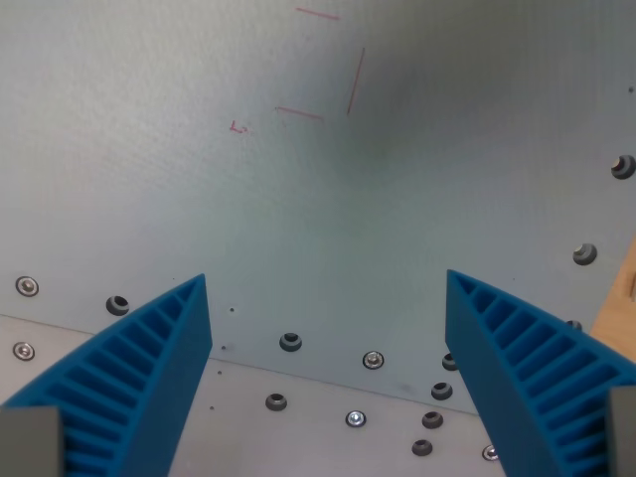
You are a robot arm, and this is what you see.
Compute the norm of the vector from the lighter metal panel @ (298,437) to the point at (332,53).

About 252 millimetres.

Can you tell how far the lighter metal panel @ (298,437) is from the camera?

That's 409 millimetres.

Check: the counter @ (199,179) nearer than 700 millimetres to camera? True or false?

true

How far does the point at (195,149) lie from the point of view of this shot?

I'd say 326 millimetres.

Say which is more distant from the camera: the point at (70,301) or the point at (332,53).

Farther: the point at (70,301)

